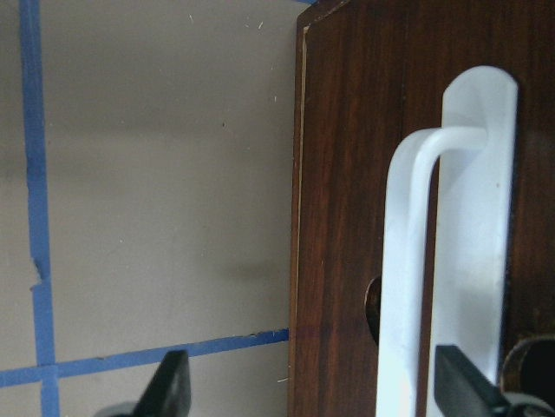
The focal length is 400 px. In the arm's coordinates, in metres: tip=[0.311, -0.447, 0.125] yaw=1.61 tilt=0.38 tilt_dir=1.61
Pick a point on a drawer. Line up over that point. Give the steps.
Drawer: at (347, 173)
Going straight down, the gripper lands at: (227, 277)
Offset right in the image ~ 0.052 m
Offset up in the image ~ 0.072 m
Image right, in the arm's axes = (cos(yaw), sin(yaw)) = (cos(1.61), sin(1.61)) = (-0.039, 0.999)
Image up, in the arm's axes = (-sin(yaw), cos(yaw)) = (-0.999, -0.039)
Move = offset right * image right + offset up * image up = 0.052 * (-0.039, 0.999) + 0.072 * (-0.999, -0.039) = (-0.074, 0.049) m
Target = tip + move = (0.311, -0.447) + (-0.074, 0.049) = (0.237, -0.398) m
Distance to move = sqrt((-0.074)**2 + 0.049**2) = 0.089 m
Lined up before moving (within 0.02 m)? 0.089 >= 0.02, so no
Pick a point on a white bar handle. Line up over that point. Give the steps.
White bar handle: at (477, 173)
Going straight down, the gripper lands at: (227, 277)
Offset right in the image ~ 0.047 m
Offset up in the image ~ 0.072 m
Image right, in the arm's axes = (cos(yaw), sin(yaw)) = (cos(1.61), sin(1.61)) = (-0.039, 0.999)
Image up, in the arm's axes = (-sin(yaw), cos(yaw)) = (-0.999, -0.039)
Move = offset right * image right + offset up * image up = 0.047 * (-0.039, 0.999) + 0.072 * (-0.999, -0.039) = (-0.074, 0.044) m
Target = tip + move = (0.311, -0.447) + (-0.074, 0.044) = (0.237, -0.403) m
Distance to move = sqrt((-0.074)**2 + 0.044**2) = 0.086 m
Lined up before moving (within 0.02 m)? 0.086 >= 0.02, so no
